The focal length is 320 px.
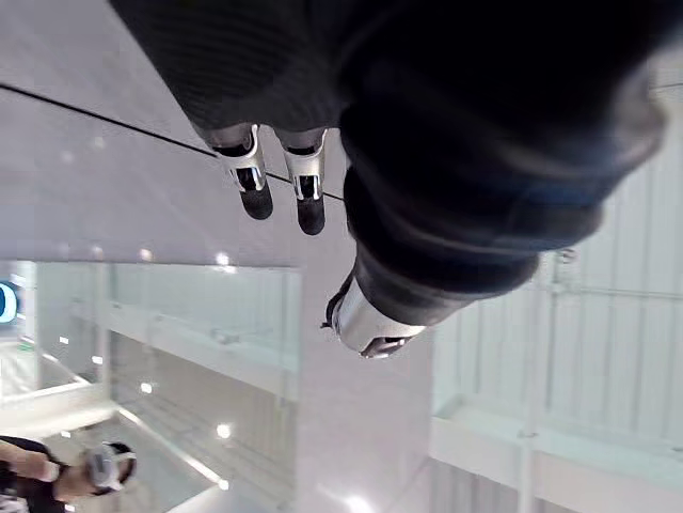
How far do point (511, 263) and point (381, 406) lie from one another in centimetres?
135.1

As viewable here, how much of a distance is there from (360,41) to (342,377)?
1071 millimetres

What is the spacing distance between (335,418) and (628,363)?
163.8 centimetres

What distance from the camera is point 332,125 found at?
9.3 cm

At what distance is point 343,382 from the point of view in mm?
1056

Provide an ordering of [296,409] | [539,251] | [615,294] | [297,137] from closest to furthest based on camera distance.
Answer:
[539,251] < [297,137] < [296,409] < [615,294]

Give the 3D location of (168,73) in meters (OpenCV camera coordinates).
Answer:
(-0.040, -0.044, 0.072)

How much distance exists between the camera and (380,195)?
6.5cm

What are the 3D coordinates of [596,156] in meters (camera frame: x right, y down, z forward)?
(0.038, -0.018, 0.051)

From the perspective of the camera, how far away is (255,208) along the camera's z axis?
19.7cm

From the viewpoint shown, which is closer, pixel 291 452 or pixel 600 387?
pixel 291 452

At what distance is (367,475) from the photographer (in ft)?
4.182

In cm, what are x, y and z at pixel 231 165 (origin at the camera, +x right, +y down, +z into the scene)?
(-5.7, -4.9, 15.5)

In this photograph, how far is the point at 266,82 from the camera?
68 mm

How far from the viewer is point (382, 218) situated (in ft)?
0.228

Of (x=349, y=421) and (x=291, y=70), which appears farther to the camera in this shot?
(x=349, y=421)

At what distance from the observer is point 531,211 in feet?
0.186

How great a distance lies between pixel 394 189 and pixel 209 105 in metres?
0.055

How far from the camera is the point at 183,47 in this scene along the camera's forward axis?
0.200 ft

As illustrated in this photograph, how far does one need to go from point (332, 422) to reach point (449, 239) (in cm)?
109.7

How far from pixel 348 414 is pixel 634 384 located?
1606mm

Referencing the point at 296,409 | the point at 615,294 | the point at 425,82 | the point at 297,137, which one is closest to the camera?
the point at 425,82
